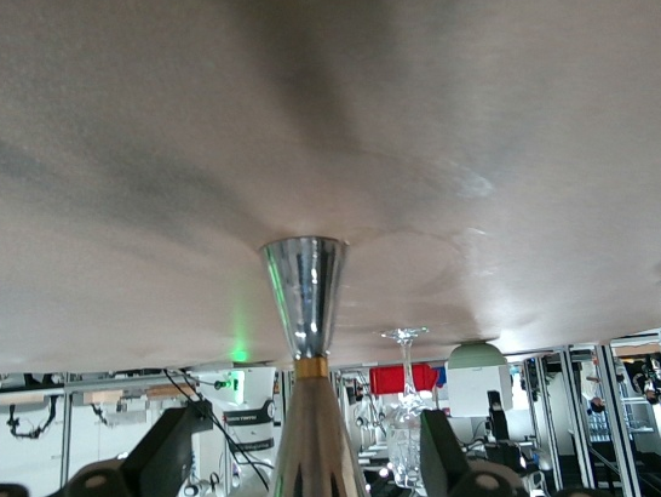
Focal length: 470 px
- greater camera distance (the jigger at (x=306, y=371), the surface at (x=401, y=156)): jigger at (x=306, y=371)
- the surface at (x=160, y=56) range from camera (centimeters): 8.5
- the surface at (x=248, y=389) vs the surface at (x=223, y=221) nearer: surface at (x=223, y=221)
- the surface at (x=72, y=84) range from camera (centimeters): 9.0
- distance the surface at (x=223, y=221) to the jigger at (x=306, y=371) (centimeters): 7.3
